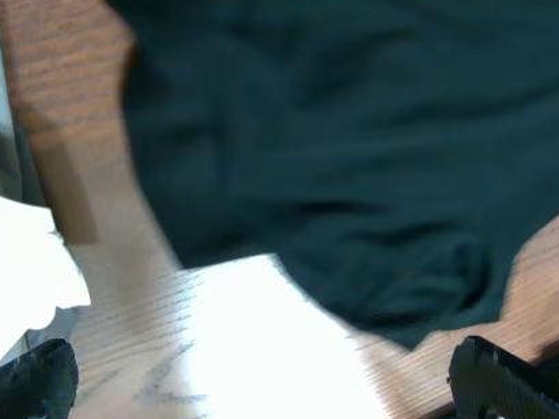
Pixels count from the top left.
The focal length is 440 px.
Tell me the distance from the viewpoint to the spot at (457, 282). 43.3 centimetres
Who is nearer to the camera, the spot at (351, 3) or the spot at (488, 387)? the spot at (488, 387)
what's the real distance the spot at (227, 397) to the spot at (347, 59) 31.2 centimetres
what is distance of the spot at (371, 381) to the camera 43.5 centimetres
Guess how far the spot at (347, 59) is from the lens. 35.7 centimetres
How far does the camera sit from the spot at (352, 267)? 40.0 centimetres
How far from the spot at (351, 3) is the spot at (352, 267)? 22.1 centimetres
